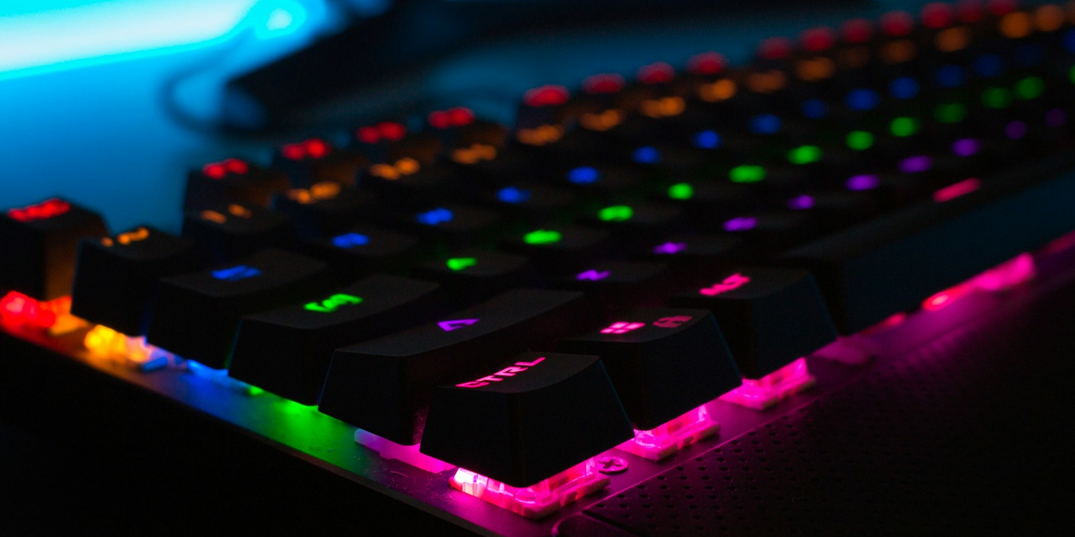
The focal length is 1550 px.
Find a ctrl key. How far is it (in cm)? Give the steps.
Location: (529, 429)
Endpoints: (422, 451), (624, 412)
Size in the image = sqrt((624 - 422)**2 + (451 - 412)**2) = 206 px
Actual size ~ 2.5 cm
Depth = focal length * actual size / size in the image = 1550 * 2.5 / 206 = 18.8 cm
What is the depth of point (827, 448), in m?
0.203
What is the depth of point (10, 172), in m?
0.293
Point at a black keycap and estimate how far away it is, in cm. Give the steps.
Location: (442, 358)
Endpoints: (322, 412), (581, 295)
Size in the image = sqrt((581 - 322)**2 + (412 - 295)**2) = 284 px
Actual size ~ 3.7 cm
Depth = focal length * actual size / size in the image = 1550 * 3.7 / 284 = 20.2 cm
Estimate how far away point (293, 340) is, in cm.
20.8
